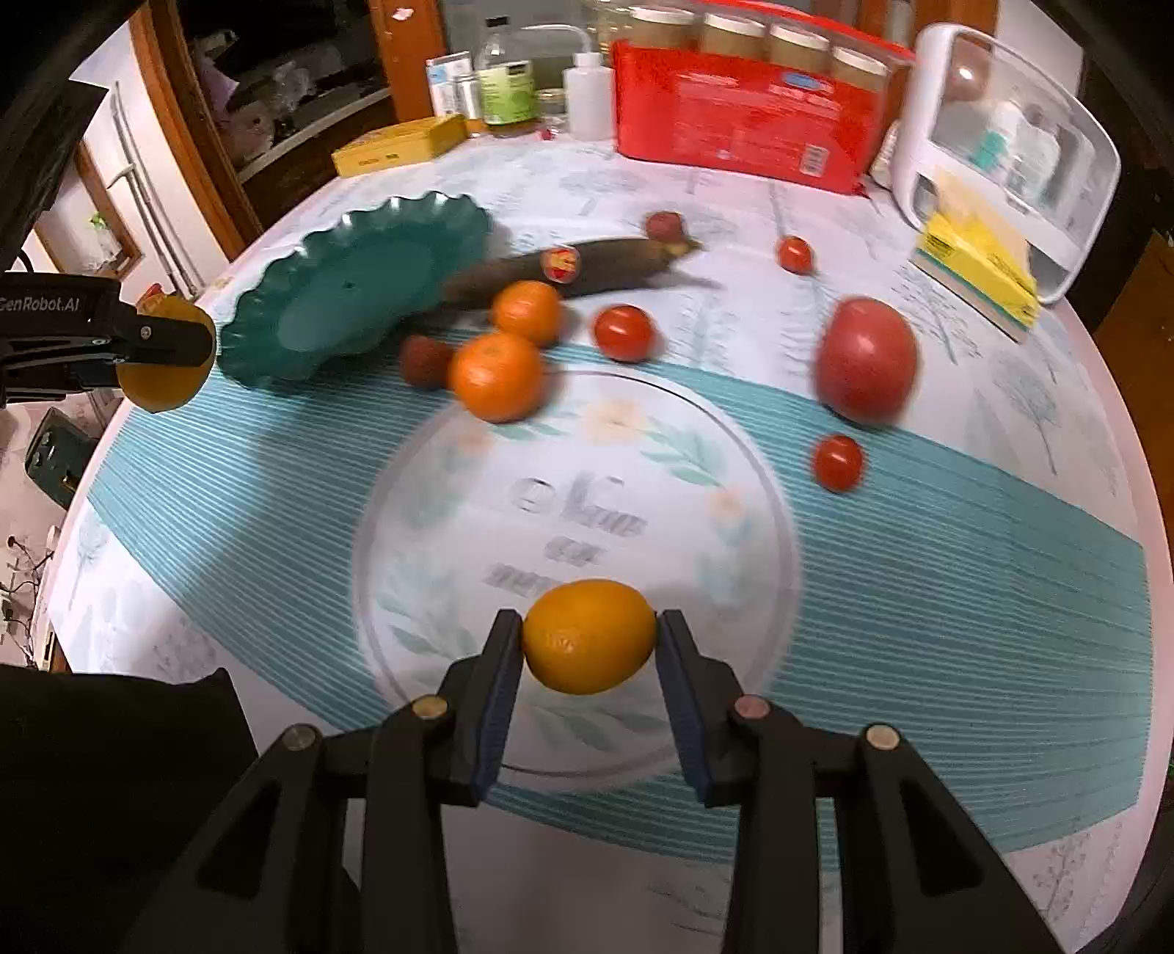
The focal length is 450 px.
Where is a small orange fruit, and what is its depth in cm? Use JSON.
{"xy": [588, 634], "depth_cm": 10.5}
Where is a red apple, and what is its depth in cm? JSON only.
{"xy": [865, 359], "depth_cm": 17.0}
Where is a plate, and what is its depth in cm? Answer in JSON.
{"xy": [353, 293], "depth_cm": 28.5}
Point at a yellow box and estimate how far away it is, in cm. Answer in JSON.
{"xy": [400, 144], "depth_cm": 41.8}
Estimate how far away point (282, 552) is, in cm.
19.6
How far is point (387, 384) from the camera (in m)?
0.242
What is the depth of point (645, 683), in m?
0.164
